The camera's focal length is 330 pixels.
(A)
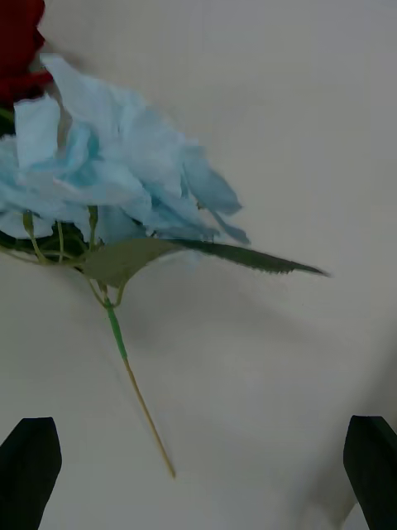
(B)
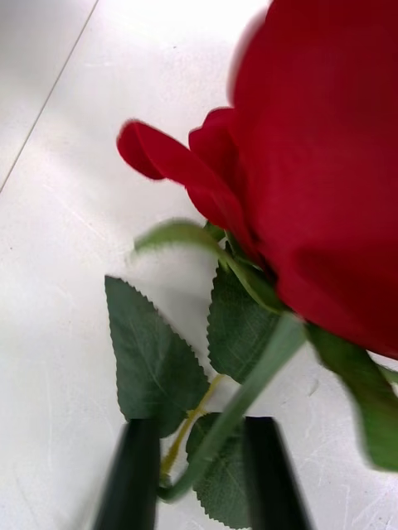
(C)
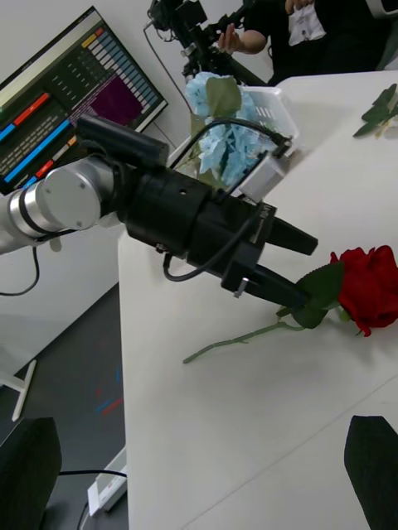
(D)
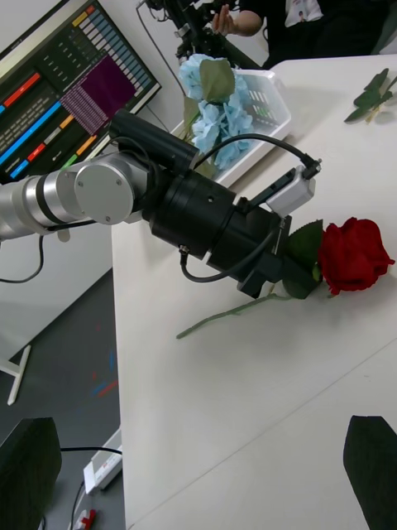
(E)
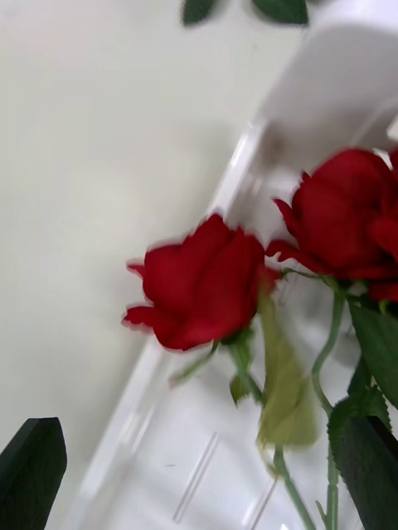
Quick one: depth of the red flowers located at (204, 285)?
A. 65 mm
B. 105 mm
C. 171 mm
C

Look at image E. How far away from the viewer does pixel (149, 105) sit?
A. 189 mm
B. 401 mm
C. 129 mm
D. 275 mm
D

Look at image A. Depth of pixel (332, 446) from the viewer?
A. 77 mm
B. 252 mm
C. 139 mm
B

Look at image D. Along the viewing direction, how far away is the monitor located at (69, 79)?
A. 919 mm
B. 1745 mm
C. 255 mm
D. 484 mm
B

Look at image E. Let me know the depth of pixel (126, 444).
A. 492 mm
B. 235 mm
B

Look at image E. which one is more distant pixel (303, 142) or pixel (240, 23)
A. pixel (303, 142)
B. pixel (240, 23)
B

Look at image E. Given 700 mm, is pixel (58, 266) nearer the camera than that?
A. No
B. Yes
B

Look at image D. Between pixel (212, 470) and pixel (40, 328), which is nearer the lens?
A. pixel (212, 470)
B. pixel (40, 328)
A

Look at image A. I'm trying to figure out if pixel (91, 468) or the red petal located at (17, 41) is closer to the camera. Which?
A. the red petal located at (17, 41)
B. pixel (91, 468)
A

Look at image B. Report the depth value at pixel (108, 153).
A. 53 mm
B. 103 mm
B

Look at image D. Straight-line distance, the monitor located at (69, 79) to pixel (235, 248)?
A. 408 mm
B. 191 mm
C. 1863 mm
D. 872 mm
C

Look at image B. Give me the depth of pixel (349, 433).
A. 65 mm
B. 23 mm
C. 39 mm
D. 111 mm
D

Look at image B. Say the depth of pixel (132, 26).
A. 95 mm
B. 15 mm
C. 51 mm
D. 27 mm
A

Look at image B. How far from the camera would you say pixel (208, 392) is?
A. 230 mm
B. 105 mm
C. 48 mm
B

